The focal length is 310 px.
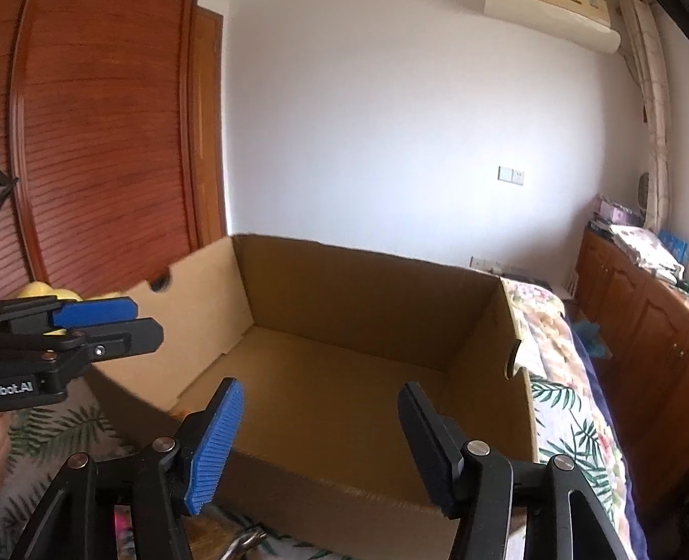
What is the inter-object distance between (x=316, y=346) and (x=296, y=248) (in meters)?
0.119

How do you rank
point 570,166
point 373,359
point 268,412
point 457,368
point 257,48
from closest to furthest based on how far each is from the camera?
1. point 268,412
2. point 457,368
3. point 373,359
4. point 570,166
5. point 257,48

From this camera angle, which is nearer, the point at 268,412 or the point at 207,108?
the point at 268,412

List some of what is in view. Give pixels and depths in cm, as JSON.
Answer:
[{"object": "wooden sliding door", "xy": [101, 135], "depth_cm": 65.4}]

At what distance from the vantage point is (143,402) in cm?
12.0

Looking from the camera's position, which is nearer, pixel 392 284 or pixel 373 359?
pixel 392 284

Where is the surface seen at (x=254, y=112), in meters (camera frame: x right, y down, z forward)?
(-0.588, -1.158, 1.858)

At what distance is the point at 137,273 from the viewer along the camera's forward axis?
2.993 ft

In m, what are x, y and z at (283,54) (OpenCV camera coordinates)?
(-0.361, -1.487, 1.632)

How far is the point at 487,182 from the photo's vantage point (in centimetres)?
168.0

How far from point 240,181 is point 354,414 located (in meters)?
2.153

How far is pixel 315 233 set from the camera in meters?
2.133

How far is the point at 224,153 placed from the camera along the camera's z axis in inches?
80.17

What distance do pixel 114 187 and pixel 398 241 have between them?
163.8 cm

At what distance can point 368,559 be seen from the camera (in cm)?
13.8

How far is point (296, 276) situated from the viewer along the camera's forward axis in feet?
1.137

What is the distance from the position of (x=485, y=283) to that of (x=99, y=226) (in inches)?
39.51

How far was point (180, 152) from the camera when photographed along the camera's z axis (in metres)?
1.017
